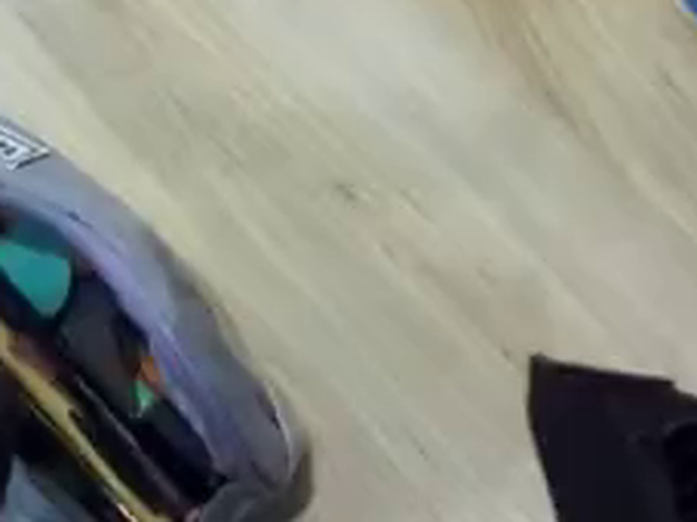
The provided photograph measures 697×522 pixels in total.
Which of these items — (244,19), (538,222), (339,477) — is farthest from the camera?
(244,19)

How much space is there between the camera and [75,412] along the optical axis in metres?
0.38

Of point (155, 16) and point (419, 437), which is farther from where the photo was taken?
point (155, 16)

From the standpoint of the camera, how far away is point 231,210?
0.45 metres

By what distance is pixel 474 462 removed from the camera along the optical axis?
1.307 feet

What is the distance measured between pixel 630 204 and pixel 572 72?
0.196 feet

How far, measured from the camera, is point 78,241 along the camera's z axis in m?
0.34

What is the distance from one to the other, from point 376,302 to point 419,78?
9.6 cm

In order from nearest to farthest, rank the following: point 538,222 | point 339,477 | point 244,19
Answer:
1. point 339,477
2. point 538,222
3. point 244,19

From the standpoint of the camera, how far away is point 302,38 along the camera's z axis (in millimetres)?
469

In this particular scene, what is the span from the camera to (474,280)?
16.65 inches

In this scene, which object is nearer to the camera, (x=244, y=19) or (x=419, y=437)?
(x=419, y=437)

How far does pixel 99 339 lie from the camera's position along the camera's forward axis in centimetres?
39.1

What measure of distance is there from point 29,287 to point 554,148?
0.20 m

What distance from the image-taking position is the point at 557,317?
1.359 feet

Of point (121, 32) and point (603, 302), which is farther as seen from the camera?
point (121, 32)

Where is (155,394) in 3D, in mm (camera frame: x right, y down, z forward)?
(-67, 47, 386)

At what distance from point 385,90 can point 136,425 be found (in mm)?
170

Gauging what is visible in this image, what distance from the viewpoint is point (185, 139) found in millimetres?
458

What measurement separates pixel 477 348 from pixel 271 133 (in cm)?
12.1

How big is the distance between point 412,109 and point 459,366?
10.8 centimetres

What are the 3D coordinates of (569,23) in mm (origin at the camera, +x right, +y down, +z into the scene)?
(87, -94, 458)

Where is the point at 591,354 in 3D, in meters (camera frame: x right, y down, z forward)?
(0.086, 0.034, 0.408)
